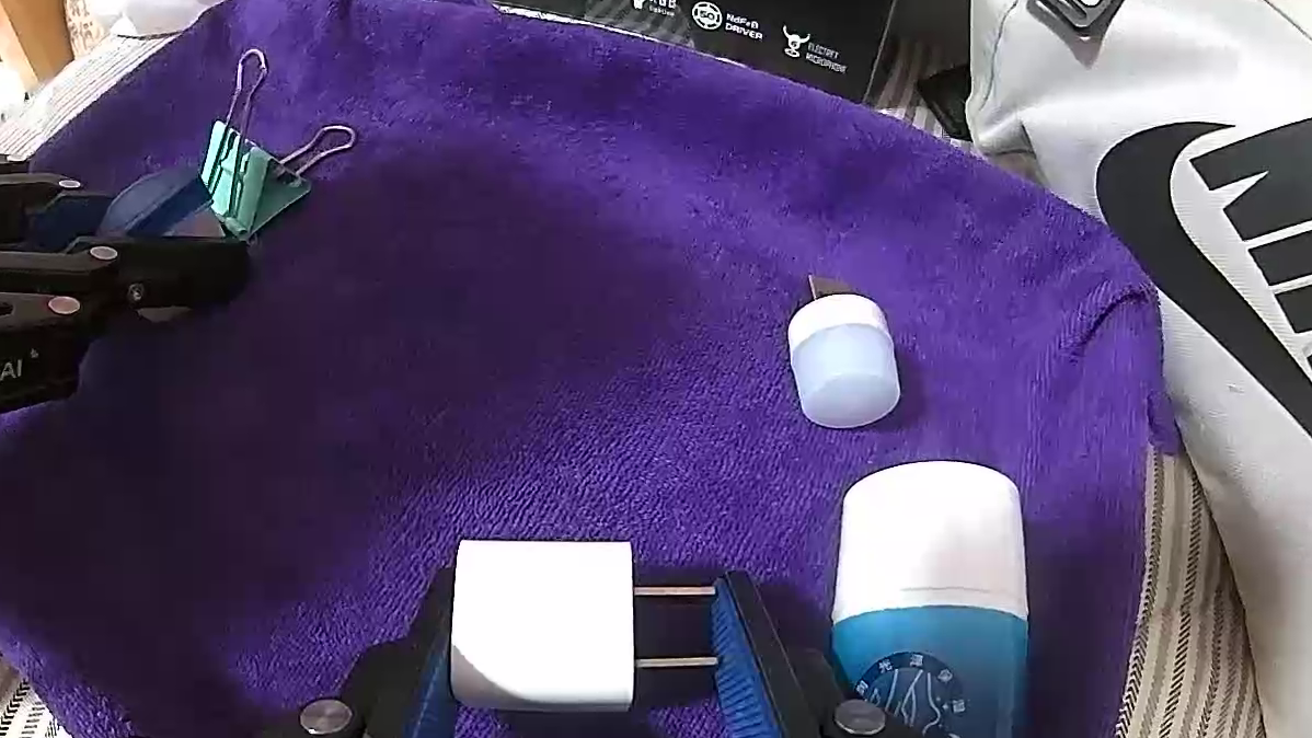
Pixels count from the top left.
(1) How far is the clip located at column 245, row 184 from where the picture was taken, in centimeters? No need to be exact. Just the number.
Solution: 17
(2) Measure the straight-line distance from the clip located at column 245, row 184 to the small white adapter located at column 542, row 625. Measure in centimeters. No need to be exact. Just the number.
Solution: 15
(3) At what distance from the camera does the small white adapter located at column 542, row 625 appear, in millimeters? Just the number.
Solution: 100
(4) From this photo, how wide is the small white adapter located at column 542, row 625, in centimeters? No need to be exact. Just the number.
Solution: 3
